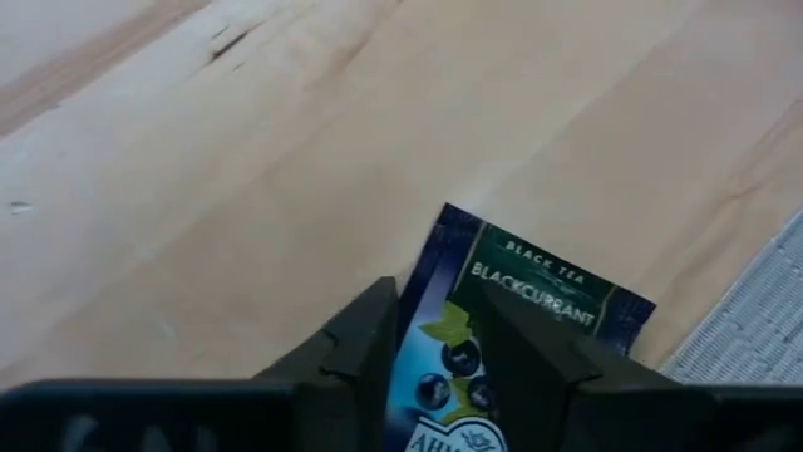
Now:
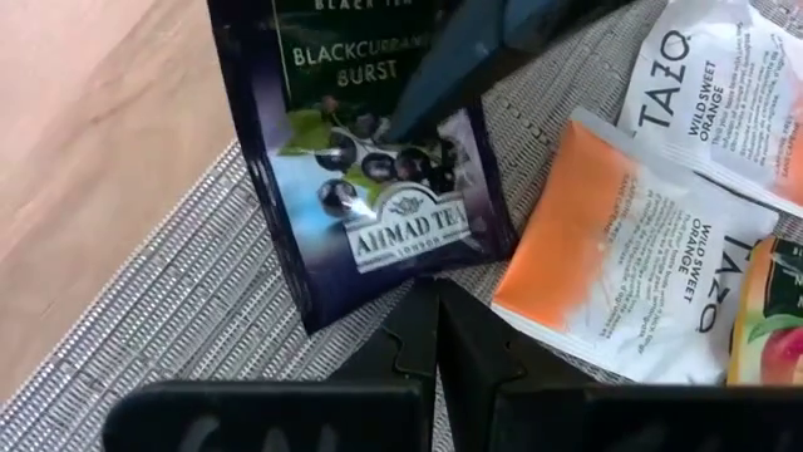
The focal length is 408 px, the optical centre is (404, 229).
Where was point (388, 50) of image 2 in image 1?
moved
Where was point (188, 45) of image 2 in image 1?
[794, 156]
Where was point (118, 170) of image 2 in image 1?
[742, 235]
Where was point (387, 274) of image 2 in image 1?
out of view
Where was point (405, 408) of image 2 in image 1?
on the gripper
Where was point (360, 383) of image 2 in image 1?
on the gripper
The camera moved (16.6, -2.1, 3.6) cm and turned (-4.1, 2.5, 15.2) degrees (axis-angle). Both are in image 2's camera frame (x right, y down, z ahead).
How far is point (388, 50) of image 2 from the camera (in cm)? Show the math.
Match in image 1: it moved, so can't triangulate
Depth by eye ~ 9.6 cm
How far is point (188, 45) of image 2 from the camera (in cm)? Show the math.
Match in image 1: (794, 156)
Lens distortion: small
Without the rotation = (794, 156) rotated by (4.1, -2.5, -15.2) degrees = (735, 32)
Shift in x = 735 - 188 = 547 px
Pixels from centre = 735 - 404 = 331 px
Depth = (focal length * move right - pixels from centre * move ahead) / shift = (408 * 16.6 - 331 * 3.6) / 547 = (6772.8 - 1191.6) / 547 = 5581.2 / 547 = 10.2 cm
